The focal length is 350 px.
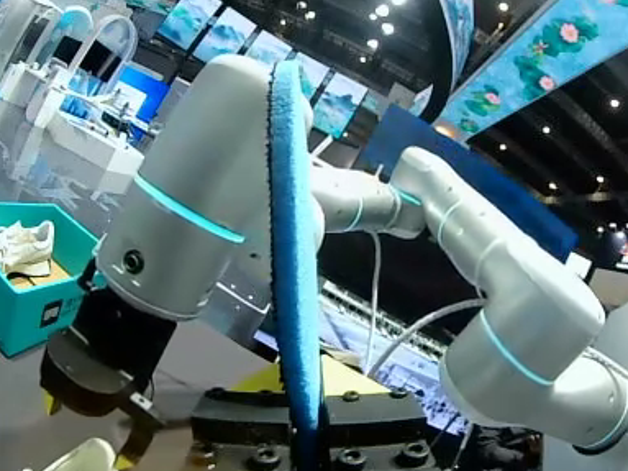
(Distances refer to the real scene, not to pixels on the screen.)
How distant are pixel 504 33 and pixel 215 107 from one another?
548.2 centimetres

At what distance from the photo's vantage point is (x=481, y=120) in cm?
542.7

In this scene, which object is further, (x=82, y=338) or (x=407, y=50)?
(x=407, y=50)

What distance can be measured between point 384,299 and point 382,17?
4.995 m

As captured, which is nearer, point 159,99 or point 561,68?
point 561,68

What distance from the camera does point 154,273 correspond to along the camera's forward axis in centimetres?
20.9

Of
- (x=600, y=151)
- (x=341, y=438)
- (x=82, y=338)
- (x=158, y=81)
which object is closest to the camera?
(x=341, y=438)

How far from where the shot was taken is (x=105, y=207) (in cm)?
359.6

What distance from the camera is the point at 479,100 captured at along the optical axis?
16.290 ft

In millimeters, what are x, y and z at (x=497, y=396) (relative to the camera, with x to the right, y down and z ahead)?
(179, 159, 280)

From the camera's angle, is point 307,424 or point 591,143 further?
point 591,143

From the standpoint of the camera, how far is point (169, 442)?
489 millimetres

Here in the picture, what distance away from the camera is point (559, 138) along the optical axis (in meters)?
5.147

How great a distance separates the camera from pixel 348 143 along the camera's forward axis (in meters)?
6.988

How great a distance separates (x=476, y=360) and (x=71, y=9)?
6.859 meters

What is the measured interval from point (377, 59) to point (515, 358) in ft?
23.648

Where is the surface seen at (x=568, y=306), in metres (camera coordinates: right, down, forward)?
(0.234, 0.066, 0.254)

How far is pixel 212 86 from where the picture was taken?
205mm

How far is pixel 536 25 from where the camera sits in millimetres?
2889

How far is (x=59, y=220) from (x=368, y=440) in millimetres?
941

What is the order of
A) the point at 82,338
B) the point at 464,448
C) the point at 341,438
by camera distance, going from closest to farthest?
the point at 341,438, the point at 82,338, the point at 464,448

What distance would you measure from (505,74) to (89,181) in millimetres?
5935

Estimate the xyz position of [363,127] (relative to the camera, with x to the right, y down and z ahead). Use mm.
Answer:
(1016, -2255, 6948)
